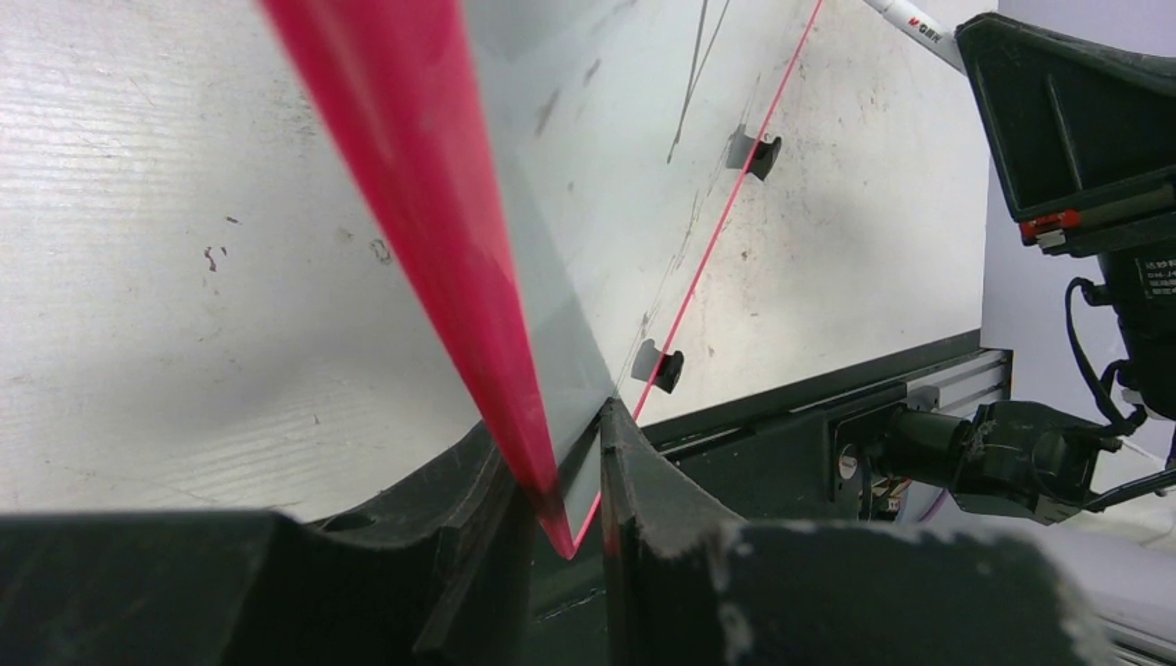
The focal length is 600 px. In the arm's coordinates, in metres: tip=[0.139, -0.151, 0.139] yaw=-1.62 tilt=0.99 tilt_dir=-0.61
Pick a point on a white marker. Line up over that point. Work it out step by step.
White marker: pixel (932, 33)
Spot straight below the gripper: (374, 354)
Gap right in the picture: about 0.192 m
Gap up in the picture: about 0.137 m
Picture right, in the arm's axes = (cos(yaw), sin(yaw)) = (cos(-1.62), sin(-1.62)) = (-0.049, -0.999)
Picture up, in the arm's axes = (-sin(yaw), cos(yaw)) = (0.999, -0.049)
Move = gap right * picture right + gap up * picture up = 0.192 * (-0.049, -0.999) + 0.137 * (0.999, -0.049) = (0.127, -0.199) m
Goal = tip + move = (0.139, -0.151) + (0.127, -0.199) = (0.266, -0.350) m
Distance to move = sqrt(0.127^2 + (-0.199)^2) = 0.236 m
Lined up before moving (within 0.02 m)? 0.236 >= 0.02, so no
